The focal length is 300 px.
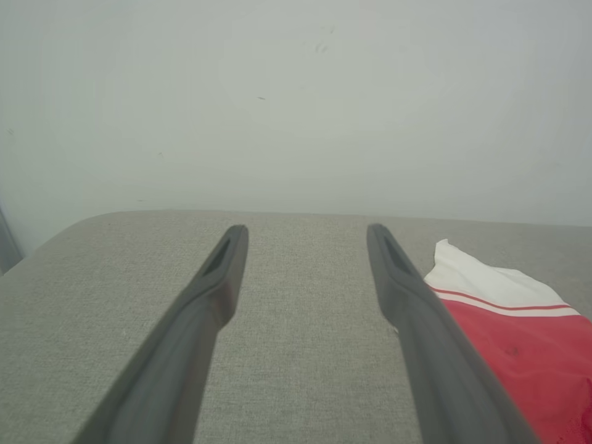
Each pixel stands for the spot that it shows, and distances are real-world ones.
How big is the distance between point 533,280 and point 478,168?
35.7cm

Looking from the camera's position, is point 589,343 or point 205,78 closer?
point 589,343

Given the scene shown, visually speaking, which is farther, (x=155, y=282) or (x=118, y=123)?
(x=118, y=123)

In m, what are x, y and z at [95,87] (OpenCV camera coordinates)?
(-0.375, -0.252, 0.570)

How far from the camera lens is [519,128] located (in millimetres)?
576

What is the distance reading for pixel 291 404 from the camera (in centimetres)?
22.7

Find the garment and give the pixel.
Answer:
(553, 364)

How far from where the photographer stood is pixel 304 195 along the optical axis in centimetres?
66.0

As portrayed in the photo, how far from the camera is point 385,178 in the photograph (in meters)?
0.64

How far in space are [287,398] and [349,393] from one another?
1.89 inches

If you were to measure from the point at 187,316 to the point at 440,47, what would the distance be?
0.63 metres

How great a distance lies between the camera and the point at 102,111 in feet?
1.94

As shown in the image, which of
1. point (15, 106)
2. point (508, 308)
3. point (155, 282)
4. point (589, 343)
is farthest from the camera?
point (15, 106)

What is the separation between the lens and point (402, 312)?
7.4 cm

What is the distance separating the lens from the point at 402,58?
0.53 metres

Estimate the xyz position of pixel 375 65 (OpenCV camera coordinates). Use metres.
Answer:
(0.144, -0.287, 0.533)

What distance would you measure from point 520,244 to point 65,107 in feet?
2.74

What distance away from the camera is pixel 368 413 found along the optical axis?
0.22 m
